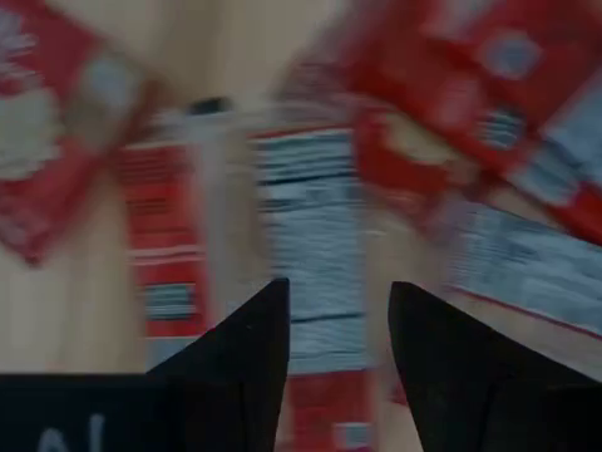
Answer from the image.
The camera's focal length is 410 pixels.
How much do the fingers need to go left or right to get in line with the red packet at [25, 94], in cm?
left: 12.7 cm
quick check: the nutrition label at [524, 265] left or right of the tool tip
right
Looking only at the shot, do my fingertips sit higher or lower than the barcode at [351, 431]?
higher
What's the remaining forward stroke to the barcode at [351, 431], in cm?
about 4.8 cm
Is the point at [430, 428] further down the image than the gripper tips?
yes
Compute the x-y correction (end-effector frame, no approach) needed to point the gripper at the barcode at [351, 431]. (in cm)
right: 1.0 cm; down: 9.7 cm
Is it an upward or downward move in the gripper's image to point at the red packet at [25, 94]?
up
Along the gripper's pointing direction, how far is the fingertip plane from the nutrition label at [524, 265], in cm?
about 6.4 cm
